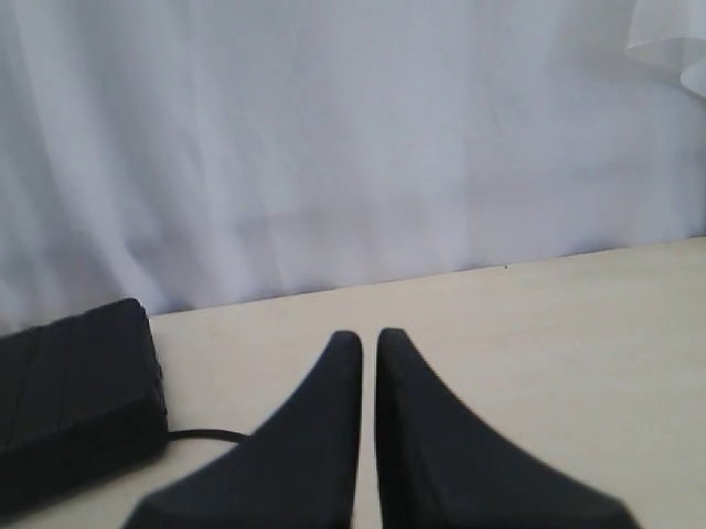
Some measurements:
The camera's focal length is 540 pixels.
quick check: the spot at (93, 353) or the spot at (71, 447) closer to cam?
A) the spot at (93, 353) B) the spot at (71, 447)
B)
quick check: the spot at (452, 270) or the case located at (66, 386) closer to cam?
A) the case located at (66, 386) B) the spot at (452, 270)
A)
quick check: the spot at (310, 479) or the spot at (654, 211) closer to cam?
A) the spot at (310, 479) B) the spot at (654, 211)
A)
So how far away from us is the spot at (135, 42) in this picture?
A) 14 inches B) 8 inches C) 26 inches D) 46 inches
C)
